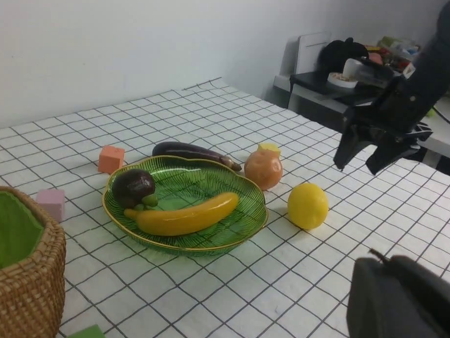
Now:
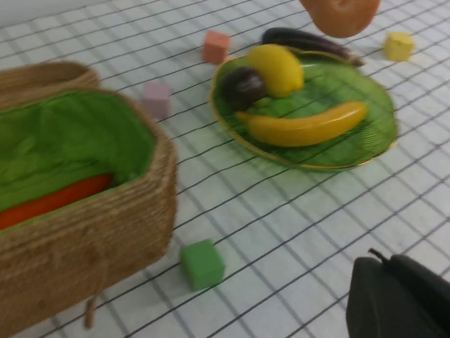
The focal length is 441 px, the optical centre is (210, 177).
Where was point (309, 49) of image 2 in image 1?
[194, 157]
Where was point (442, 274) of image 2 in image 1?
[313, 334]
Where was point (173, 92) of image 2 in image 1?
[69, 199]
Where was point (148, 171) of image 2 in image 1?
[35, 252]
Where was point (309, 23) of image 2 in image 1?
[196, 140]
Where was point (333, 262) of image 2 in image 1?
[218, 335]
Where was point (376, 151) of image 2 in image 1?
[251, 234]
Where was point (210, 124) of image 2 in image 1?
[102, 225]
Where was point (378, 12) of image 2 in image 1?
[250, 130]
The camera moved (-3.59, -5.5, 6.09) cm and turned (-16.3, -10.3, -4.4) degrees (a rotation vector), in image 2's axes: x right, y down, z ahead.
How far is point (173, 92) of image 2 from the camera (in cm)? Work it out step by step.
In image 1: (69, 199)
Lens distortion: small
Corrected for the turn = (69, 199) rotated by (16.3, 10.3, 4.4) degrees = (154, 65)
Disparity in y = 65 - 92 = -27 px
Pixels from centre = 65 - 177 = -112 px
Depth = (focal length · move down - pixels from centre · move ahead) / disparity = (441 · (-5.5) - (-112) · 6.09) / (-27) = (-2425.5 - (-682.08)) / (-27) = -1743.42 / (-27) = 64.6 cm
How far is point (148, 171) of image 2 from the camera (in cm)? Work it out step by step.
In image 1: (35, 252)
Lens distortion: small
Corrected for the turn = (35, 252) rotated by (16.3, 10.3, 4.4) degrees = (122, 115)
Disparity in y = 115 - 171 = -56 px
Pixels from centre = 115 - 177 = -62 px
Depth = (focal length · move down - pixels from centre · move ahead) / disparity = (441 · (-5.5) - (-62) · 6.09) / (-56) = (-2425.5 - (-377.58)) / (-56) = -2047.92 / (-56) = 36.6 cm
